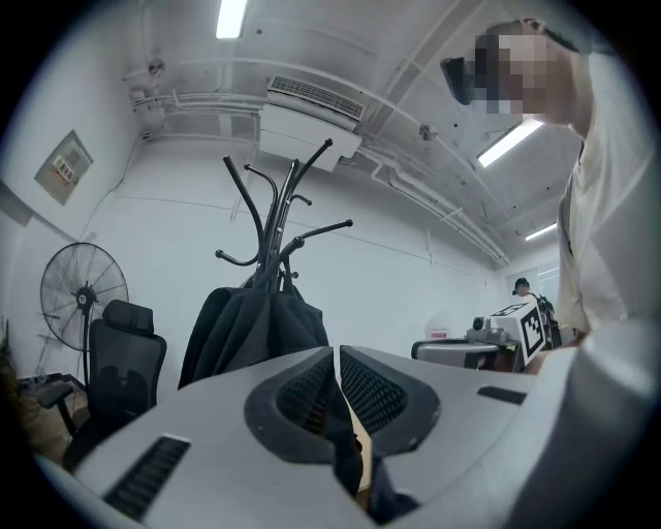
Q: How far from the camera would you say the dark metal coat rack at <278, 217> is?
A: 0.37 m
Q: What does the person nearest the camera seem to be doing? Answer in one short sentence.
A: They seem to be leaning over and handling or checking the grey equipment in front of the camera, though the exact task isn't clear.
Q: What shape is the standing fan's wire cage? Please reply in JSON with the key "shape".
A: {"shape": "round"}
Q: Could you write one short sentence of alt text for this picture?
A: A fisheye view of a white-walled room with a coat stand, a fan, an office chair and a person in a cap leaning in from the right.
